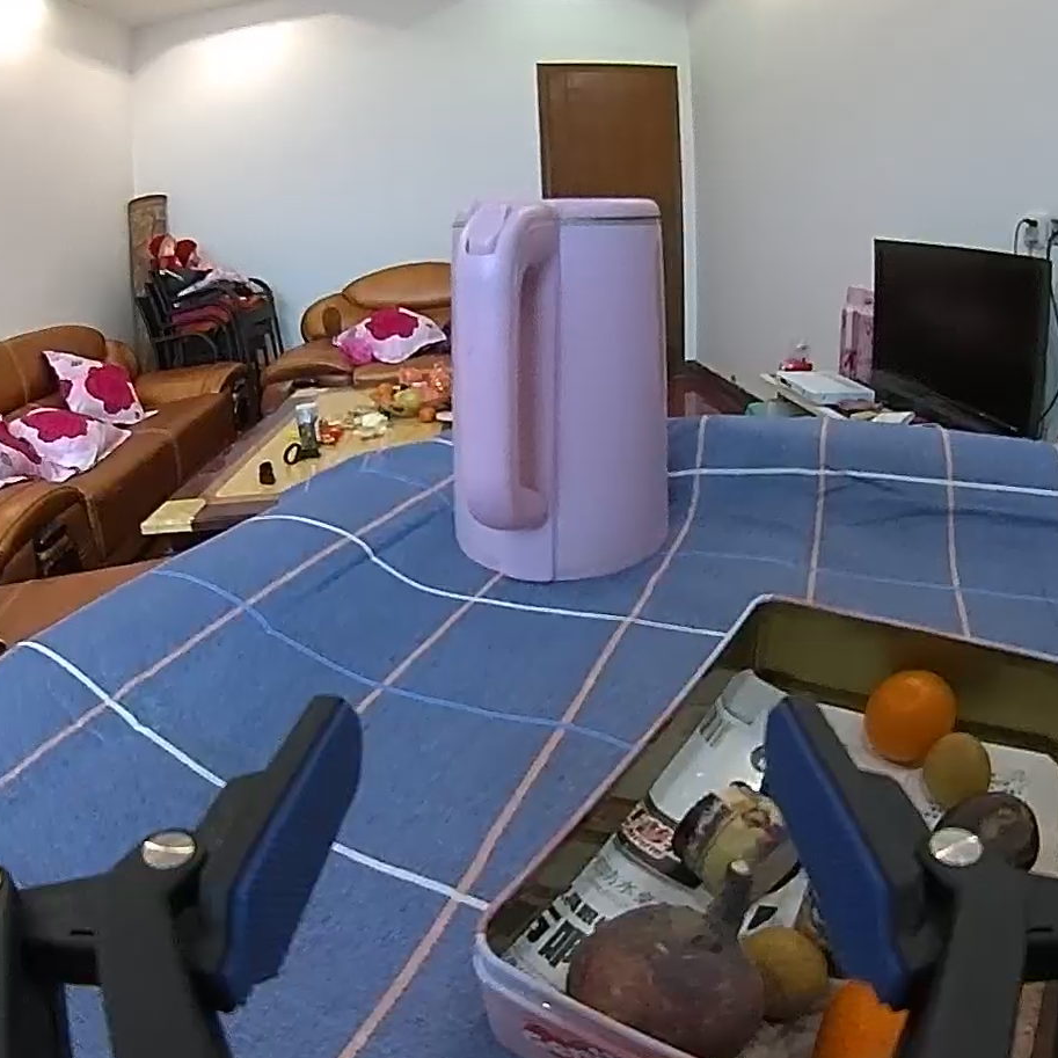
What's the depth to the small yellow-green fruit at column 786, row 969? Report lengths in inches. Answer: Roughly 6.0 inches.
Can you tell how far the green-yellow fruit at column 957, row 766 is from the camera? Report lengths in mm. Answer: Its depth is about 214 millimeters.
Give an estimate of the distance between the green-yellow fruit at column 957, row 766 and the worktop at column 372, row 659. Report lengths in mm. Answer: ~261 millimeters
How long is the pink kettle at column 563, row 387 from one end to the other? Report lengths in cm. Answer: My estimate is 21.0 centimeters.
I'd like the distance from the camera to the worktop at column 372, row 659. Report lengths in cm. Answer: 33.0 centimeters.
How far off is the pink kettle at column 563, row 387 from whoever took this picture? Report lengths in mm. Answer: Roughly 368 millimeters.
